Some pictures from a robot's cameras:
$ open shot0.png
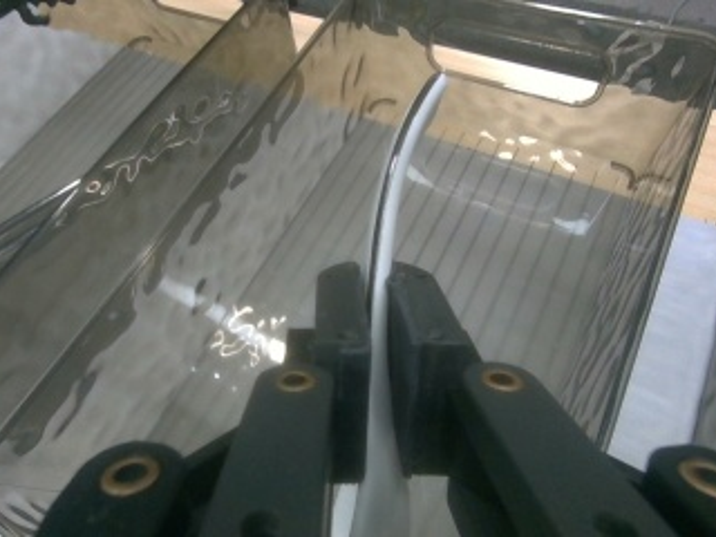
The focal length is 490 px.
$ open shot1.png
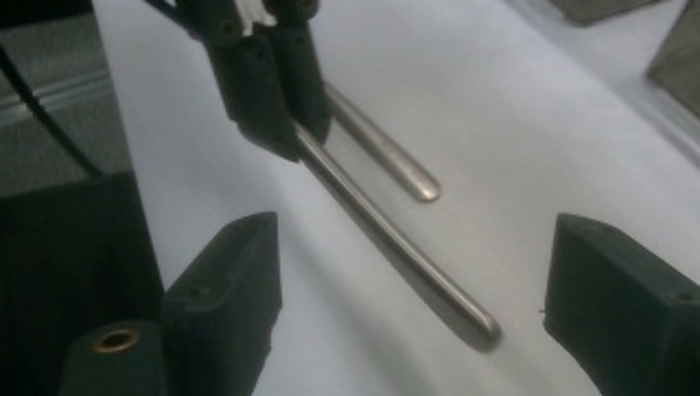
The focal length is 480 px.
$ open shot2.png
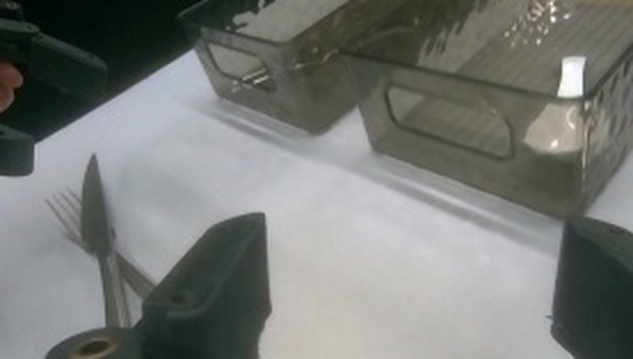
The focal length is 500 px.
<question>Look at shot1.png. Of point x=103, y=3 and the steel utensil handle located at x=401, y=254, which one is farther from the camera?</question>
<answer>Looks like point x=103, y=3.</answer>
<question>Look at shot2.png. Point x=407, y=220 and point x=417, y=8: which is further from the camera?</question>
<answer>It's point x=417, y=8.</answer>
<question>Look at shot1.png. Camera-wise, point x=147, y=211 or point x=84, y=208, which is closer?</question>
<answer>That would be point x=147, y=211.</answer>
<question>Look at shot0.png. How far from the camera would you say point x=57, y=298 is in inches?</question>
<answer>Roughly 7.5 inches.</answer>
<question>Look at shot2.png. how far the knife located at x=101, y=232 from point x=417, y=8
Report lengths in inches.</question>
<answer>They're about 10.4 inches apart.</answer>
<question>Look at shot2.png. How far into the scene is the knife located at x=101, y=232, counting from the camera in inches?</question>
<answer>14.0 inches from the camera.</answer>
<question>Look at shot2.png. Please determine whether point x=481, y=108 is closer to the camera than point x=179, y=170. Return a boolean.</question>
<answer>true</answer>
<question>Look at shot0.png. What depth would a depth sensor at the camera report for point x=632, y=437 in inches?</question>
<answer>About 7.8 inches.</answer>
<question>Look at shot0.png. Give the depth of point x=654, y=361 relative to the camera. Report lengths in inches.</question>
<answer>The depth is 8.3 inches.</answer>
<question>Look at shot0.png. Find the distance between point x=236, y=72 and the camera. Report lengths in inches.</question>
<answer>It's roughly 9.5 inches from the lens.</answer>
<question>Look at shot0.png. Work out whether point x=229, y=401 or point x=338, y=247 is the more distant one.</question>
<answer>The farther one is point x=338, y=247.</answer>
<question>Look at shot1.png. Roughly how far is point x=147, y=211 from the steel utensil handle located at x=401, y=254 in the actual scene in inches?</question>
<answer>Roughly 5.1 inches in a straight line.</answer>
